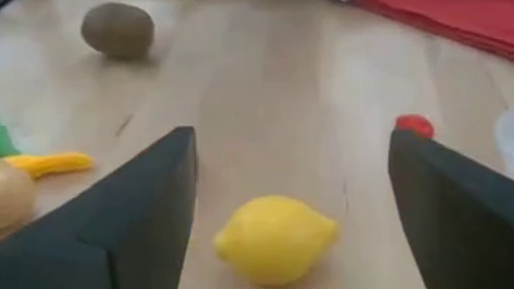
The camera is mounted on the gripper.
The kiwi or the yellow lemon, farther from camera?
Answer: The kiwi.
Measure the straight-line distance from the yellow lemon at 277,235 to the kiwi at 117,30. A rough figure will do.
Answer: Roughly 266 mm.
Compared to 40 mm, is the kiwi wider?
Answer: Yes.
